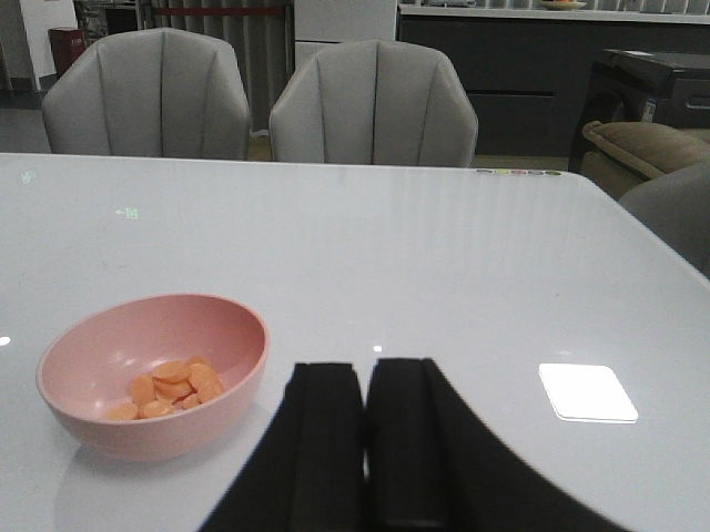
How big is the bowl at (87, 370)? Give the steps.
Actual span ≈ 12.6 cm
Edge pixels: (55, 414), (267, 336)
Span in pixels = sqrt((267 - 55)^2 + (414 - 336)^2) = 226 px
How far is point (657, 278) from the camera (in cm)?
57.4
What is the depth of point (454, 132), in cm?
123.2
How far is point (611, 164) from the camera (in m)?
1.503
